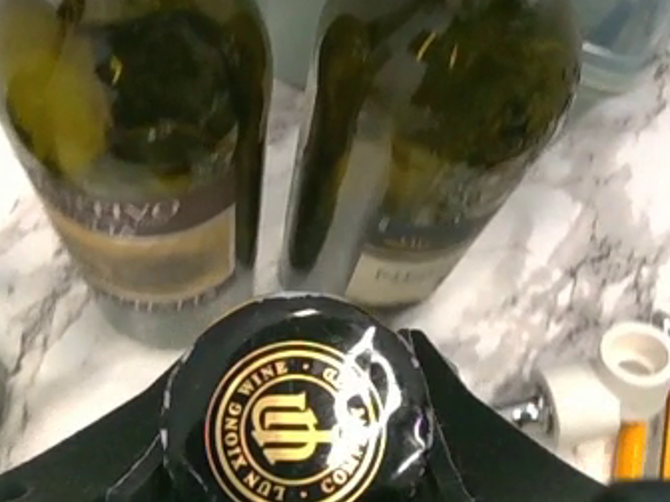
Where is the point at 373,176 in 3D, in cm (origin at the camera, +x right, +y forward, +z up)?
(1.1, 22.3, 2.1)

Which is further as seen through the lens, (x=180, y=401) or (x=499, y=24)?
(x=499, y=24)

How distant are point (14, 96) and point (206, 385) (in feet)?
0.39

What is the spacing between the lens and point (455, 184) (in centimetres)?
21.3

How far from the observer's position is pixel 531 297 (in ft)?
1.29

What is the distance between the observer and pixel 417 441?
0.10 m

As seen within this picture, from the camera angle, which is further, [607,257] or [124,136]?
[607,257]

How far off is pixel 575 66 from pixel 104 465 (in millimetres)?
163

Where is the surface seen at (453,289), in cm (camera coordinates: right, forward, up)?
(5.9, 38.9, -1.9)

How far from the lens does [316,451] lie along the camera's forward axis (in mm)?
94

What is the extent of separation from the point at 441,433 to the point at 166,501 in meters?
0.03

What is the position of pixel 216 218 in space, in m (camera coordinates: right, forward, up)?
(-0.035, 0.233, 0.010)

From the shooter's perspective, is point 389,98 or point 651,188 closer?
point 389,98

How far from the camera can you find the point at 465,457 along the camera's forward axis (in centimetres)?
8.6

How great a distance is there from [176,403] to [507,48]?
0.12 meters

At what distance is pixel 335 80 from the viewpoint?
0.685 feet

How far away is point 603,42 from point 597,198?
123mm

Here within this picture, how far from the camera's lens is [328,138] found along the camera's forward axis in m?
0.23

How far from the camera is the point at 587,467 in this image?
1.189ft

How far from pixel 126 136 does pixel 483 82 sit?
0.09 m

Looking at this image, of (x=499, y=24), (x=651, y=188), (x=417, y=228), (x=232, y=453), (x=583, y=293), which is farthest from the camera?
(x=651, y=188)

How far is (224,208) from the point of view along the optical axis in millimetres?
231

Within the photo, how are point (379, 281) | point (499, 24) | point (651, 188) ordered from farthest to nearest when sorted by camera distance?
point (651, 188) > point (379, 281) > point (499, 24)
